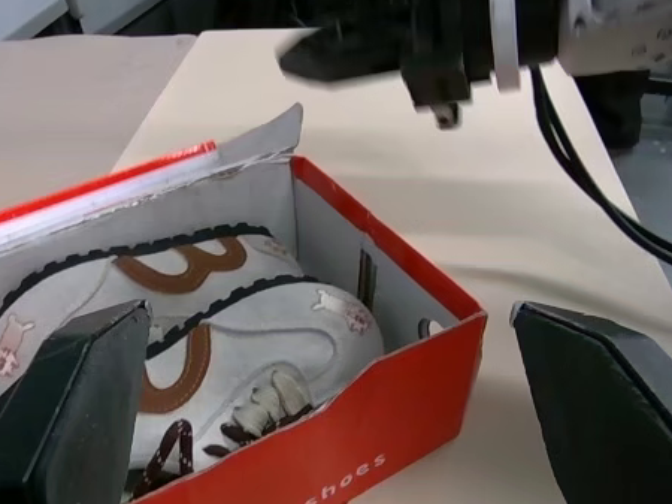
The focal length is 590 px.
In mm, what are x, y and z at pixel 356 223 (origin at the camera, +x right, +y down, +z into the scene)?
(8, -12, 261)

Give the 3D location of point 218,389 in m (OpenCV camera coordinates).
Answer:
(-0.043, 0.050, 0.208)

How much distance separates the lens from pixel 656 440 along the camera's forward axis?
6.8 cm

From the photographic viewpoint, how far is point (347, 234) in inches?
10.59

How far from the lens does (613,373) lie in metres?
0.08

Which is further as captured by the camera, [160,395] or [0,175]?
[0,175]

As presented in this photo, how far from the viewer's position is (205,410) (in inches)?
7.95

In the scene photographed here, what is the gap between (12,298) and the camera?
0.23 m

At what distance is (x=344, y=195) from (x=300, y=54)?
73 mm

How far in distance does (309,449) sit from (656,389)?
141mm

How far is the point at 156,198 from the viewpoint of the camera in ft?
0.86

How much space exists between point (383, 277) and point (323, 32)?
0.379 feet

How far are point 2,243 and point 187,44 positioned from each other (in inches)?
17.74

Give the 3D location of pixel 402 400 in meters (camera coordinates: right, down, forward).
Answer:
(0.023, 0.053, 0.209)

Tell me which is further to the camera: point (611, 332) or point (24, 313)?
point (24, 313)

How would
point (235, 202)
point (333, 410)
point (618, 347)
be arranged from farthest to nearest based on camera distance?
point (235, 202) → point (333, 410) → point (618, 347)

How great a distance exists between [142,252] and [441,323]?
0.13 metres

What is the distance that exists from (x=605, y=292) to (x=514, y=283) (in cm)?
4.6

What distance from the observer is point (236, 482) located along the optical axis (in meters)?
0.18

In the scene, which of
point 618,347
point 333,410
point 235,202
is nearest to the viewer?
point 618,347

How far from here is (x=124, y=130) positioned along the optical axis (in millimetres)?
485

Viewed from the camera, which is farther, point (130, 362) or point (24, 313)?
point (24, 313)

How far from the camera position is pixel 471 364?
220mm
